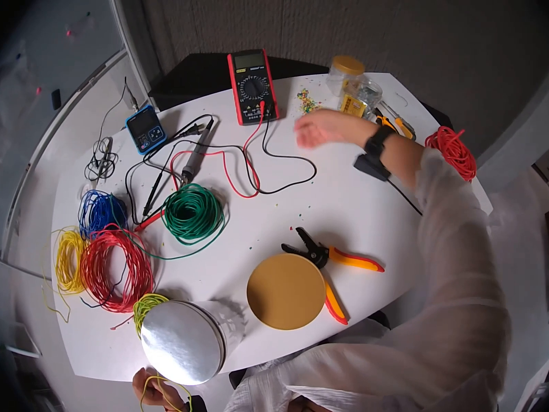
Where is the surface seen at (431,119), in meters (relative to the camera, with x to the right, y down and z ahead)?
(0.499, -0.277, 0.490)

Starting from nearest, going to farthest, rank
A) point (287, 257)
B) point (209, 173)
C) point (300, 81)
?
point (287, 257) → point (209, 173) → point (300, 81)

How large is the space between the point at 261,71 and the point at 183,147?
0.233 m

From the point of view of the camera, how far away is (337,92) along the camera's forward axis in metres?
0.482

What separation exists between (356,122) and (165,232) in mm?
388

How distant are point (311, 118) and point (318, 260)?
0.846ft

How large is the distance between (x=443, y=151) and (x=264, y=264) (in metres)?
0.476

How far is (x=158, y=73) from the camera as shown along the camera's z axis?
1156 mm

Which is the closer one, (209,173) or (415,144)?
(415,144)

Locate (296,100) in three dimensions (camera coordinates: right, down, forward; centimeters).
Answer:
(5.3, -26.3, 47.6)

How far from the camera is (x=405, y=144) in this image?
0.272 m

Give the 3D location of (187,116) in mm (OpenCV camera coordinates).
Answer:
(-218, -219, 453)

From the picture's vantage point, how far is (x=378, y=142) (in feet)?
0.953

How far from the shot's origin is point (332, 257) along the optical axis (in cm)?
31.6

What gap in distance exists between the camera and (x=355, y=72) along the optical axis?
1.396 feet

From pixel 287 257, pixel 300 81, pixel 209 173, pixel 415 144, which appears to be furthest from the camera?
pixel 300 81

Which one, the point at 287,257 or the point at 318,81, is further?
the point at 318,81

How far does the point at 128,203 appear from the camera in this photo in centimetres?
35.2

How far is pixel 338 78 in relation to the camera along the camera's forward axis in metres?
0.459

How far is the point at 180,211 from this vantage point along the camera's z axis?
1.134ft

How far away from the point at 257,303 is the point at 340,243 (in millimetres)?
186

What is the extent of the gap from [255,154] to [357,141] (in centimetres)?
19.5

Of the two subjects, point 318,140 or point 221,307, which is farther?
point 318,140
